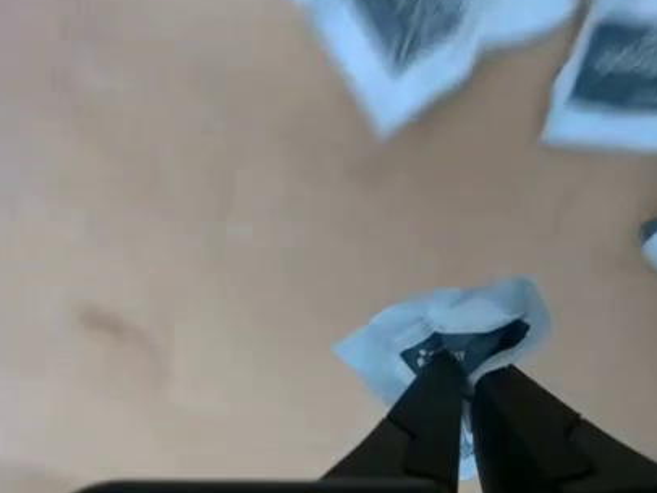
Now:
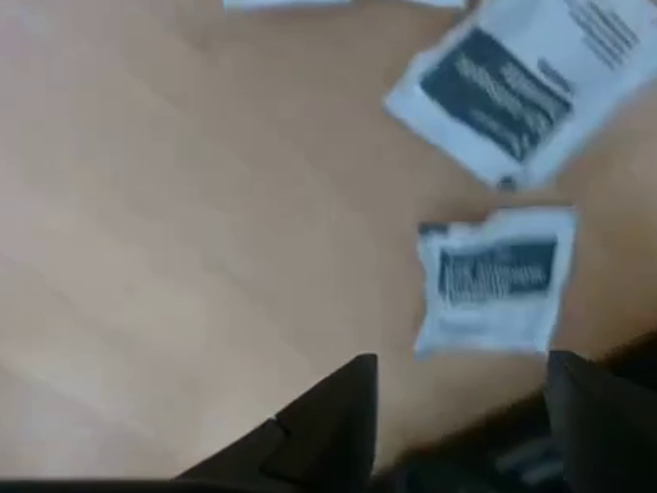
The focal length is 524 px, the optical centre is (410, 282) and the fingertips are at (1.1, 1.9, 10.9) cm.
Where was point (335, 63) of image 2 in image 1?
[485, 133]
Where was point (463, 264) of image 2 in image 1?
out of view
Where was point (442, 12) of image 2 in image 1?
[559, 29]
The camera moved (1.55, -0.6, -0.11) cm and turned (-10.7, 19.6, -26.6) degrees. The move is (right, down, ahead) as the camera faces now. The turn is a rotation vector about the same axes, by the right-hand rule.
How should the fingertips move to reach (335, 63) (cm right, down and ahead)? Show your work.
Same point in image 1: (485, 133)
Lens distortion: small
With the camera's turn undone = (485, 133) rotated by (10.7, -19.6, 26.6) degrees = (395, 37)
Shift in x = 395 - 335 = 60 px
Pixels from centre = 395 - 410 = -15 px
Depth = (focal length * move right - pixels from centre * move ahead) / shift = (524 * 1.55 - (-15) * (-0.11)) / 60 = (812.2 - 1.65) / 60 = 810.55 / 60 = 13.5 cm
Right of the camera = (x - centre x) * depth / focal length = (335 - 410) * 13.5 / 524 = -1.9 cm
Down from the camera = (y - centre y) * depth / focal length = (63 - 282) * 13.5 / 524 = -5.6 cm
Offset = (right, down, depth) - fingertips = (-1.9, -5.6, 13.5) - (1.1, 1.9, 10.9) = (-3.0, -7.5, 2.6) cm
Between the fingers? no
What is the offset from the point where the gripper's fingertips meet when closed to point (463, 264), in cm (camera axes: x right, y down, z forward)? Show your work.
Same point in image 1: out of view, so can't triangulate
Estimated depth ~ 16.3 cm
Right of the camera = (x - centre x) * depth / focal length = (463 - 410) * 16.3 / 524 = 1.6 cm
Down from the camera = (y - centre y) * depth / focal length = (264 - 282) * 16.3 / 524 = -0.6 cm
Offset = (right, down, depth) - fingertips = (1.6, -0.6, 16.3) - (1.1, 1.9, 10.9) = (0.5, -2.5, 5.4) cm
Between the fingers? no
